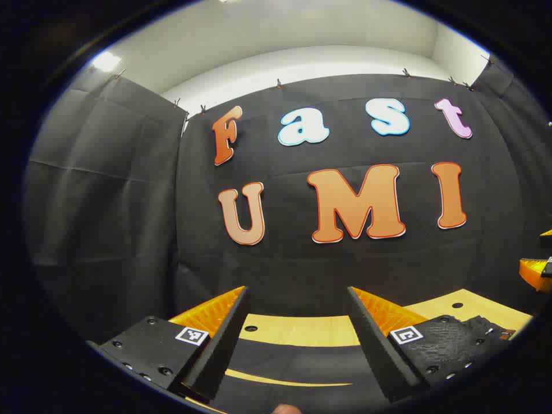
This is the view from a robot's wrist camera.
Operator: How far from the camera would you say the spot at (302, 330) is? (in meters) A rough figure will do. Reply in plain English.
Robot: In this image, the depth of the spot at (302, 330) is roughly 0.58 m.
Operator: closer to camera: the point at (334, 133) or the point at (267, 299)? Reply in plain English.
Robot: Comparing the point at (334, 133) and the point at (267, 299), the smaller distance from the camera belongs to the point at (334, 133).
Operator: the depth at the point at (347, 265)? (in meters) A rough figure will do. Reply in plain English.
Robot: Looking through the camera, the point at (347, 265) is about 0.67 m away.
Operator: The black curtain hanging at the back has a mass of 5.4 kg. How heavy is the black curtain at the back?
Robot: The black curtain at the back has a mass of 5.4 kg.
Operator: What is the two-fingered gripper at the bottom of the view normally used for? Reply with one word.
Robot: Grasping
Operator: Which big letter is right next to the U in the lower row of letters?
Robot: The letter M is right next to the U, on its right.
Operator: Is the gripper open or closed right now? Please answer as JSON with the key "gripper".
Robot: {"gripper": "open"}
